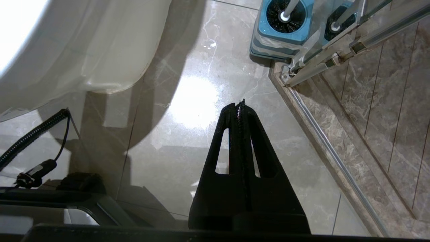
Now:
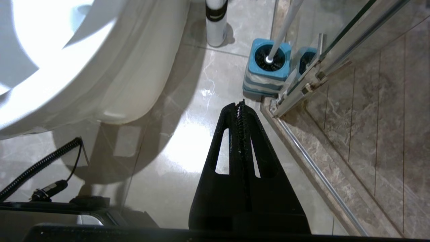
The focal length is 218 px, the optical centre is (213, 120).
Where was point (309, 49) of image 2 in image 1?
[343, 3]
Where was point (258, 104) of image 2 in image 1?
[267, 69]
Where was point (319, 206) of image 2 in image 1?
[327, 181]
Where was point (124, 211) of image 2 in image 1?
[122, 186]
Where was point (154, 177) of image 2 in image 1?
[151, 151]
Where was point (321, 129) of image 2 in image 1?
[338, 99]
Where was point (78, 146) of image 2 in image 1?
[65, 118]
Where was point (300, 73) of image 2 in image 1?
[326, 39]
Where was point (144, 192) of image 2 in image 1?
[141, 166]
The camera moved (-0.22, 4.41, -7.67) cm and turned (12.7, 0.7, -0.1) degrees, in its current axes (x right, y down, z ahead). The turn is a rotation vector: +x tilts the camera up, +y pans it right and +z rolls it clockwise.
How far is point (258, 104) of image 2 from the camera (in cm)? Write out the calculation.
In image 1: (267, 69)
Lens distortion: small
With the camera's turn undone = (267, 69) rotated by (-12.7, -0.7, 0.1) degrees = (263, 118)
Disparity in y = 118 - 104 = 14 px
Pixels from centre = 118 - 120 = -2 px
Depth = (focal length * move down - pixels from centre * move ahead) / disparity = (218 * 4.41 - (-2) * (-7.67)) / 14 = (961.38 - 15.34) / 14 = 946.04 / 14 = 67.6 cm
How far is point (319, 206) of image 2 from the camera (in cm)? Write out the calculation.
In image 1: (327, 181)
Lens distortion: small
With the camera's turn undone = (327, 181) rotated by (-12.7, -0.7, 0.1) degrees = (334, 237)
Disparity in y = 237 - 206 = 31 px
Pixels from centre = 237 - 120 = 117 px
Depth = (focal length * move down - pixels from centre * move ahead) / disparity = (218 * 4.41 - 117 * (-7.67)) / 31 = (961.38 - (-897.39)) / 31 = 1858.77 / 31 = 60.0 cm
